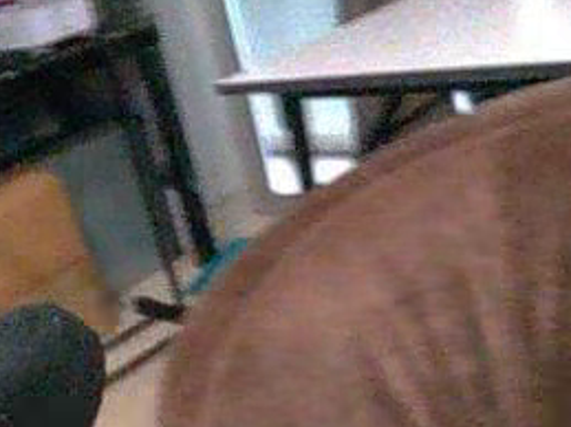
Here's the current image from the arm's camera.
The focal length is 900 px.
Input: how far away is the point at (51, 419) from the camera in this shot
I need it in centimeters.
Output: approximately 8.5 centimeters
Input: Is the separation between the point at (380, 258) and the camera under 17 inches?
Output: no
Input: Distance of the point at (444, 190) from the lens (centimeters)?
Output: approximately 74.2 centimeters
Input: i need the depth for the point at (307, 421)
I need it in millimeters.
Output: approximately 698 millimeters
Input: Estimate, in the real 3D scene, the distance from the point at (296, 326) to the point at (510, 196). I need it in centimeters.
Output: approximately 20.1 centimeters
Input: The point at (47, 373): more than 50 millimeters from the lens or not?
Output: yes
